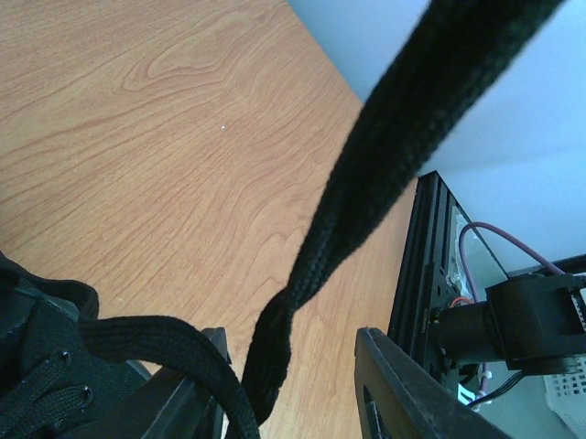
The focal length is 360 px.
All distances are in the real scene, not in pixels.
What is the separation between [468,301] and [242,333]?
1.166 feet

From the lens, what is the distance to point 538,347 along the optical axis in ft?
1.01

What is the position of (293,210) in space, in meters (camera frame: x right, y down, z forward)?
(0.004, -0.010, 0.327)

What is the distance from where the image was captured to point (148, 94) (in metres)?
0.26

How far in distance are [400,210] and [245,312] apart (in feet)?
0.99

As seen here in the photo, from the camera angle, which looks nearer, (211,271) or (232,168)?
(211,271)

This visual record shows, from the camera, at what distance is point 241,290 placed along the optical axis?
0.26 m

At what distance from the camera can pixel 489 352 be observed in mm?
356

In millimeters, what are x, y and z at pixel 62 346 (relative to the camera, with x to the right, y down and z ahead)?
(-90, 49, 140)

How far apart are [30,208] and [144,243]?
61 mm

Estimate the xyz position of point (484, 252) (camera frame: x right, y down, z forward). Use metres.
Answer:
(0.355, 0.057, 0.646)

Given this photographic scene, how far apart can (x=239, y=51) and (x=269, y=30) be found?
0.269ft

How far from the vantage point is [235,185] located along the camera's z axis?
0.29 meters

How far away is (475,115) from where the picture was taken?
1.803 ft

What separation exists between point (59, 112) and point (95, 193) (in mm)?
54

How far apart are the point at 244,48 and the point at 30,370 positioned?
13.38 inches

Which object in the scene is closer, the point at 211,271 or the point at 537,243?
the point at 211,271

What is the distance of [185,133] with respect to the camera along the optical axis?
0.894 feet

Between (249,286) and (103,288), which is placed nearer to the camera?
(103,288)

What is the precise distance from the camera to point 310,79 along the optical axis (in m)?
0.44

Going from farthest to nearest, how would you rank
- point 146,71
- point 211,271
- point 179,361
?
point 146,71 → point 211,271 → point 179,361

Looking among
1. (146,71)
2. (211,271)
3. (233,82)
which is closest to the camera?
(211,271)

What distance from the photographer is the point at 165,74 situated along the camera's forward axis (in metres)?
0.28
